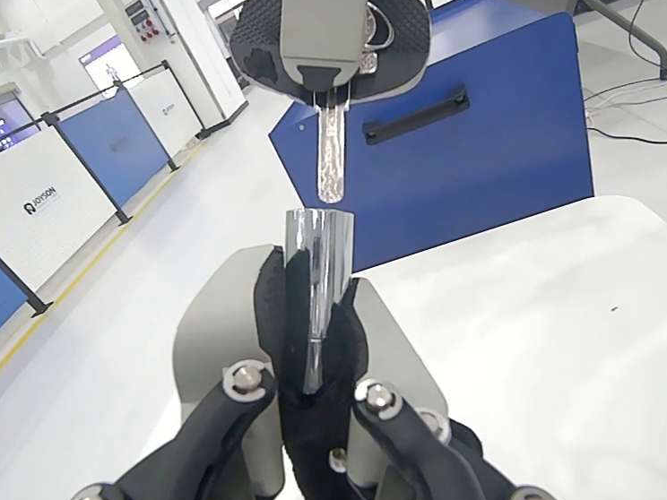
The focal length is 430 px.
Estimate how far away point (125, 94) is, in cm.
481.7
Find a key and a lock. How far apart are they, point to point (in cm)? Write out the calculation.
Key: at (330, 155), depth ≈ 12.2 cm
Lock: at (320, 277), depth ≈ 11.2 cm
Gap across the image ≈ 3.5 cm
Depth gap = 12.2 - 11.2 = 1.0 cm
Total distance = sqrt(gap across the image^2 + depth gap^2) = sqrt(3.5^2 + 1.0^2) = 3.6 cm
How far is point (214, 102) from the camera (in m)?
5.81
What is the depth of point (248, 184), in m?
3.52
